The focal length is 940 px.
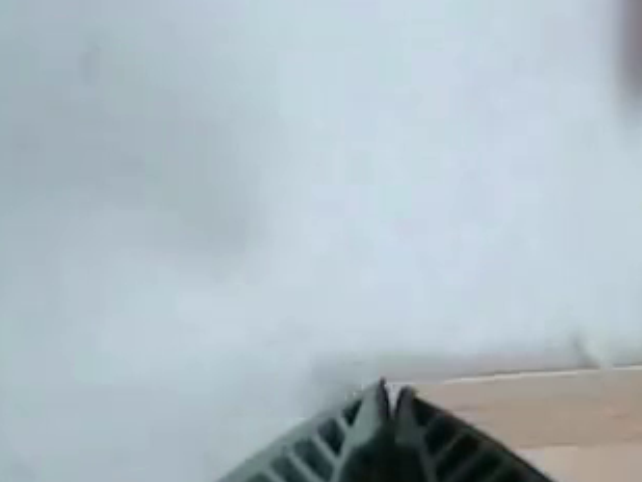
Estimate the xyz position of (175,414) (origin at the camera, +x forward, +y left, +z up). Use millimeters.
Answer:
(174, 26, -31)

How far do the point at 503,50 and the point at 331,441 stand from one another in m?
0.062

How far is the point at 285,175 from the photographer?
0.494 feet

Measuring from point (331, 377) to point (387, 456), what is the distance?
4.6 cm

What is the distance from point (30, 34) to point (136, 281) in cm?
4.2

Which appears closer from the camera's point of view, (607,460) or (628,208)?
(628,208)

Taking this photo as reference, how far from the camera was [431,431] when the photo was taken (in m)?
0.120

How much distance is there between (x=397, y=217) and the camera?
151 mm

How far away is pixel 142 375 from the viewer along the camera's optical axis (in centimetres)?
17.1

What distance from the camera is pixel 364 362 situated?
0.164 meters

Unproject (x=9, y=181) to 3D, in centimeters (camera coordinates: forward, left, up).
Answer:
(15.7, 4.9, 0.9)

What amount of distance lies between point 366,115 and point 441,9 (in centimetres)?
2.0

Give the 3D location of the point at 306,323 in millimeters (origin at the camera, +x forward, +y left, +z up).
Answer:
(162, 2, -14)

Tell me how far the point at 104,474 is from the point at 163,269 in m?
0.047

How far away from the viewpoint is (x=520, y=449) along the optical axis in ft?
0.551

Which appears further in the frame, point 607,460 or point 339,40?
point 607,460

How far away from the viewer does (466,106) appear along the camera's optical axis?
0.465ft

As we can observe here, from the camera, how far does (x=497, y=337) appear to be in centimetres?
15.9

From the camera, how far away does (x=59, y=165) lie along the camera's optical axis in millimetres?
155
